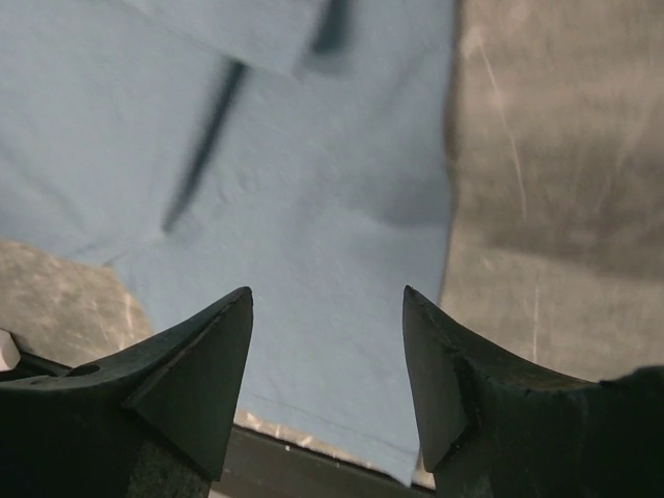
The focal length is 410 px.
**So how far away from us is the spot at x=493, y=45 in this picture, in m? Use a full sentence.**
The range from the camera to the spot at x=493, y=45 is 0.131 metres.

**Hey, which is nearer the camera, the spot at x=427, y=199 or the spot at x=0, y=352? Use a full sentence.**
Of the spot at x=427, y=199 and the spot at x=0, y=352, the shallower in depth is the spot at x=427, y=199.

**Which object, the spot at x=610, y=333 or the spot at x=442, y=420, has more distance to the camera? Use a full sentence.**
In terms of distance to the camera, between the spot at x=610, y=333 and the spot at x=442, y=420 the larger belongs to the spot at x=610, y=333.

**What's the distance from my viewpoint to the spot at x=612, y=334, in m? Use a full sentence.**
From where the picture was taken, the spot at x=612, y=334 is about 0.164 metres away.

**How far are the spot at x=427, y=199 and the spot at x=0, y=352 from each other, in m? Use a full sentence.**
The direct distance between the spot at x=427, y=199 and the spot at x=0, y=352 works out to 0.468 metres.

